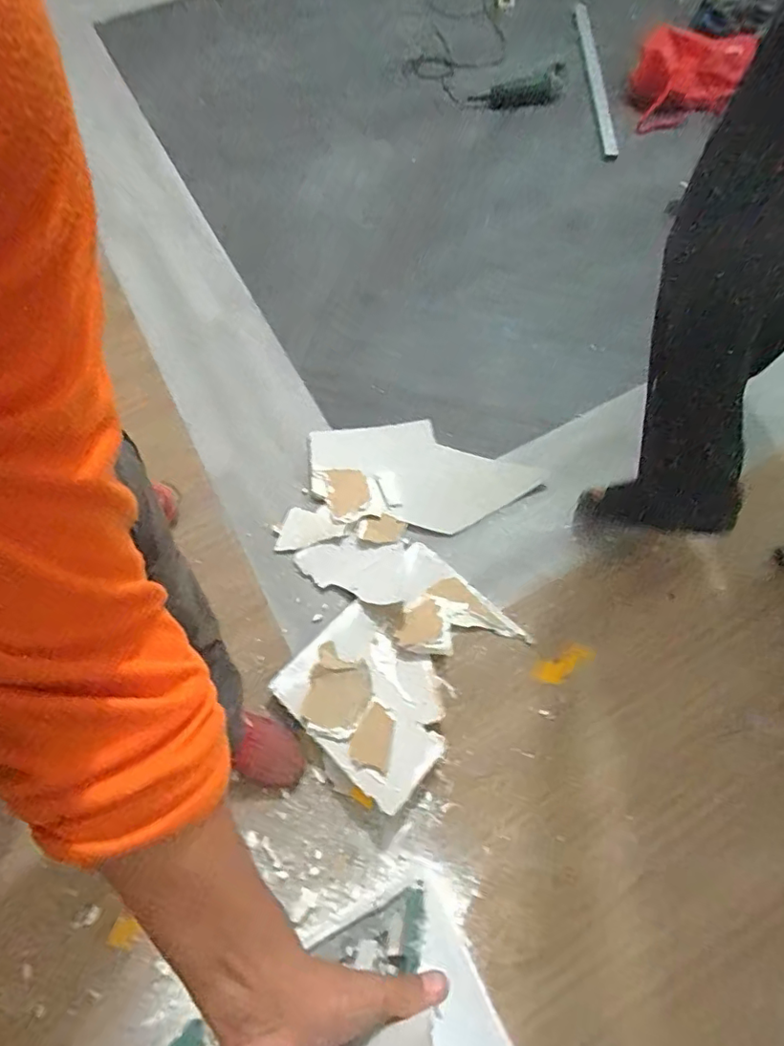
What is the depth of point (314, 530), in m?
1.222
